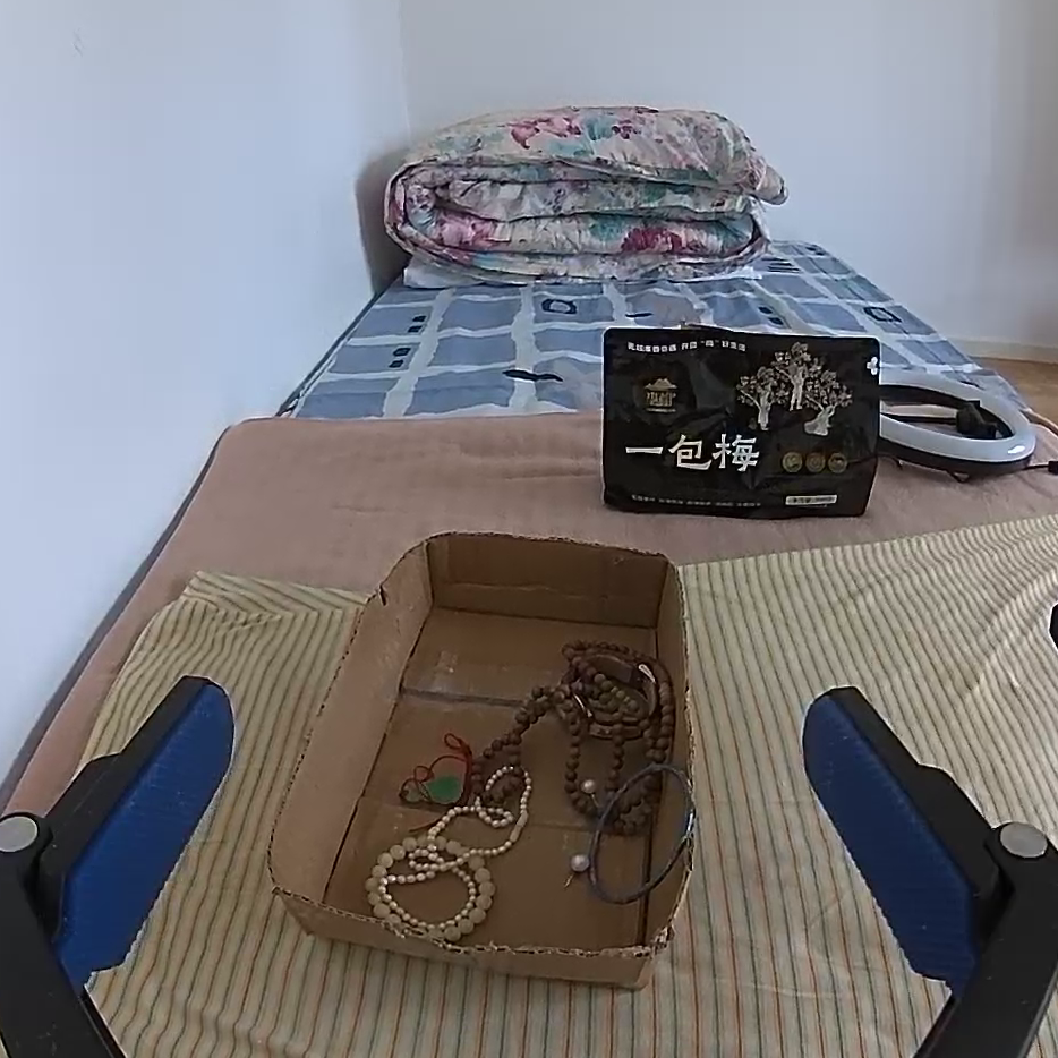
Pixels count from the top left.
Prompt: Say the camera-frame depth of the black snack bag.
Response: Its depth is about 54.8 cm.

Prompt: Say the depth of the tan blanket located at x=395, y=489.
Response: Its depth is about 62.8 cm.

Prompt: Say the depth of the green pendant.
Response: Its depth is about 34.8 cm.

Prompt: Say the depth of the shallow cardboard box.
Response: Its depth is about 44.4 cm.

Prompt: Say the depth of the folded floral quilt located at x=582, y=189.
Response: Its depth is about 118.1 cm.

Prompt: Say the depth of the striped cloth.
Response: Its depth is about 40.4 cm.

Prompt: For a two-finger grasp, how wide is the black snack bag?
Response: 15.2 cm wide.

